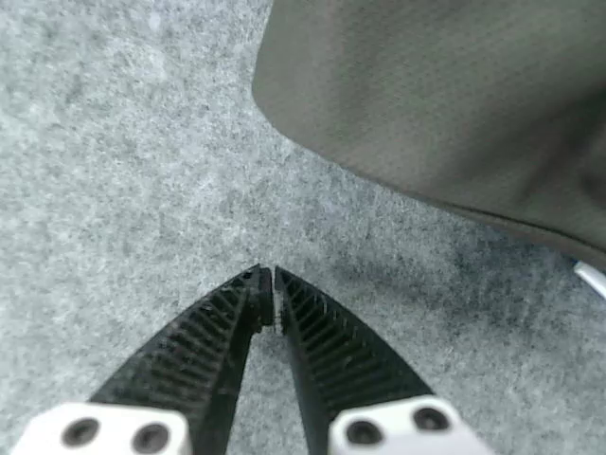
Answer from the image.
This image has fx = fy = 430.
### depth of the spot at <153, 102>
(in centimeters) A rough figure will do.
13 centimeters

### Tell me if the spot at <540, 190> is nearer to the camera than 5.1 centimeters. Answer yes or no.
No

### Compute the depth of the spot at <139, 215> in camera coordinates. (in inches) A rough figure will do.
5 inches

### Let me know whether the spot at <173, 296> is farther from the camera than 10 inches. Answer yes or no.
No

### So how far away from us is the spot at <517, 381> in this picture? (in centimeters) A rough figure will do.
15 centimeters

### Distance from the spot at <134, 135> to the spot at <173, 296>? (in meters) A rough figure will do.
0.05 meters

